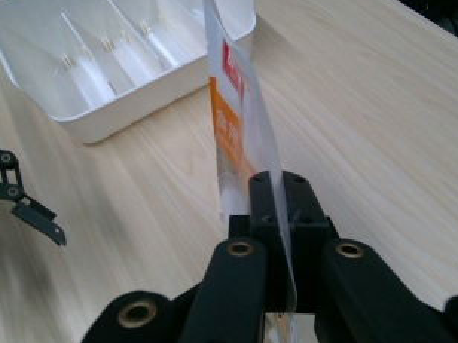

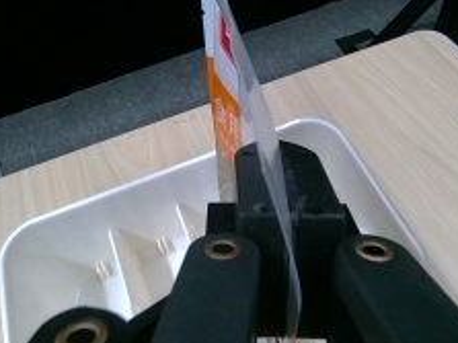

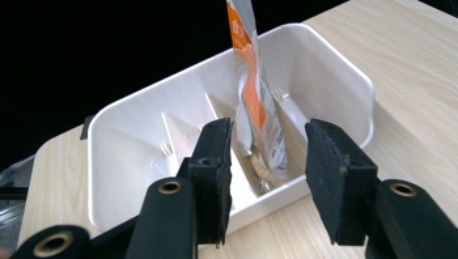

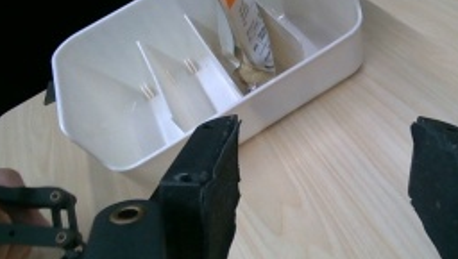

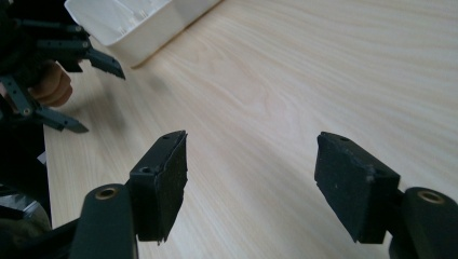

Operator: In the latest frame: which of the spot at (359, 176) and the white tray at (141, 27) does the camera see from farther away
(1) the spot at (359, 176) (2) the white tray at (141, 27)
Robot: 2
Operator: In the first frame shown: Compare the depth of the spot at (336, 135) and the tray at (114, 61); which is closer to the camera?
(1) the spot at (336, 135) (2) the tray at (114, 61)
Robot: 1
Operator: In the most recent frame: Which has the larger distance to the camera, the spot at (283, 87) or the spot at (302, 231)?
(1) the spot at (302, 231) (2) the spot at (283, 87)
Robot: 2
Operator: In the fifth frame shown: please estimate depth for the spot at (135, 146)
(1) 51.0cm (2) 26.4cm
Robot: 2
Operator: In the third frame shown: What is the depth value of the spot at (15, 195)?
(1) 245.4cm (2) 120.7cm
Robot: 2
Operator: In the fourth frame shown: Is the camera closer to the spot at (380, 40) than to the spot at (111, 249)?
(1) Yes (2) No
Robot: 2
